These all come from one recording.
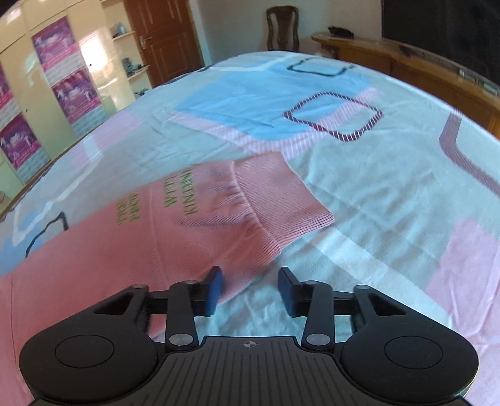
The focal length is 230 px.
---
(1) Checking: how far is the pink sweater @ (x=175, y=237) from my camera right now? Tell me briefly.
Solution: Roughly 0.142 m from the viewpoint.
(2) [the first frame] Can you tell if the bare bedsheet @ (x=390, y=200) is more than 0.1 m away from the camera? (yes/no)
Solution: yes
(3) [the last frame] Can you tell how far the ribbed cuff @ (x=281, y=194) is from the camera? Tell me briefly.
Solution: It's roughly 0.157 m from the lens.
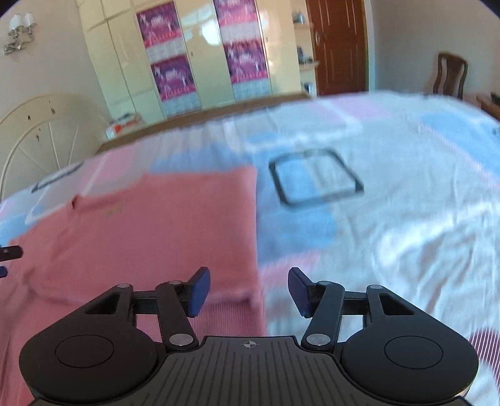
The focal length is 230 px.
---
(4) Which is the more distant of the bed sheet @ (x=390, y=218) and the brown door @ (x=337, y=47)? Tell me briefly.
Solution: The brown door is deeper.
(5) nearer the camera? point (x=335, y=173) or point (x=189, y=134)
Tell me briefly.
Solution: Point (x=335, y=173).
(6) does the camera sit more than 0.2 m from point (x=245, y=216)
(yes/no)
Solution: yes
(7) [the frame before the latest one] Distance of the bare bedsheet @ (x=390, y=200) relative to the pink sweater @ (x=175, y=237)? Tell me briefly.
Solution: I'd say 0.154 m.
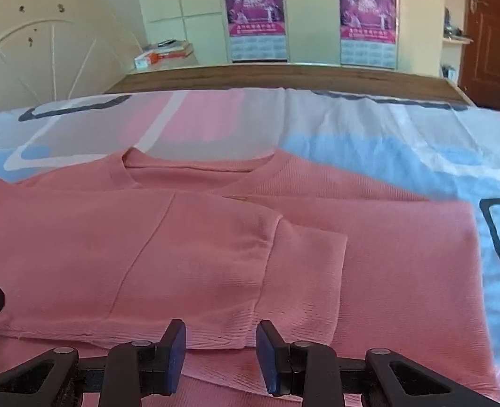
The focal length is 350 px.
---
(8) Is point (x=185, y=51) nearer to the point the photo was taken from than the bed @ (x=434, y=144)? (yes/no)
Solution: no
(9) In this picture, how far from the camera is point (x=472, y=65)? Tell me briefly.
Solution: Depth: 2.358 m.
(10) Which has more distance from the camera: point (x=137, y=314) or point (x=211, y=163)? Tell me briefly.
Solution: The farther one is point (x=211, y=163).
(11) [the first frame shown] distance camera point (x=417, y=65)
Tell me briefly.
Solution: About 0.820 m.
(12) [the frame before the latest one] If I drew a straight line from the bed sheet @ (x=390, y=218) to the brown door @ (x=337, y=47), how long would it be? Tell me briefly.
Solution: It comes to 3.113 m.
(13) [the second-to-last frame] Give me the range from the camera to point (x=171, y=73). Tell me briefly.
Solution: The camera is 1.902 m from point (x=171, y=73).
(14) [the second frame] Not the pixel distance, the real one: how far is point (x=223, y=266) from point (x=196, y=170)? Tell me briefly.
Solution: ~0.198 m
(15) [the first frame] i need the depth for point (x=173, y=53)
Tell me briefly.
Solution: It's about 2.315 m away.
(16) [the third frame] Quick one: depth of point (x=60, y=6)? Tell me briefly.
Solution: Point (x=60, y=6) sits about 1.308 m away.
